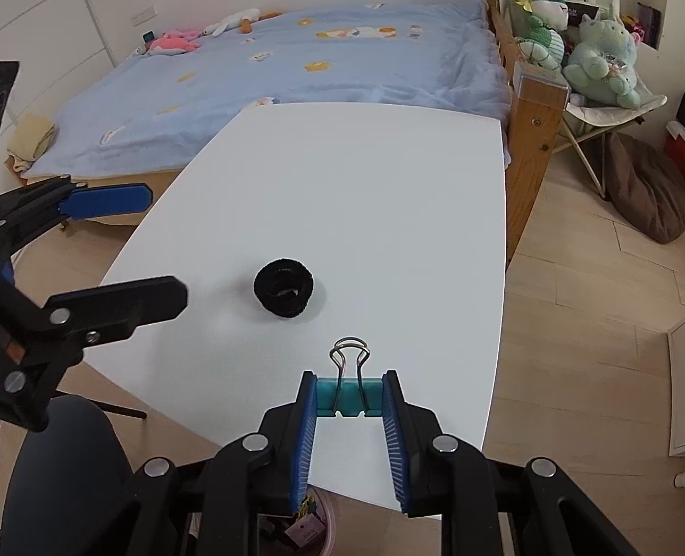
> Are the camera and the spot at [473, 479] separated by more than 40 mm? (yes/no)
Yes
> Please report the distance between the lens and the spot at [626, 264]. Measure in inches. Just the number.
27.9
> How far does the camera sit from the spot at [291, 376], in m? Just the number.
0.185
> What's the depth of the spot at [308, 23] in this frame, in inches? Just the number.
41.2
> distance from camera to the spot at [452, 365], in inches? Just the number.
6.9
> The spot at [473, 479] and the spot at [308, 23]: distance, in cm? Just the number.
149.3
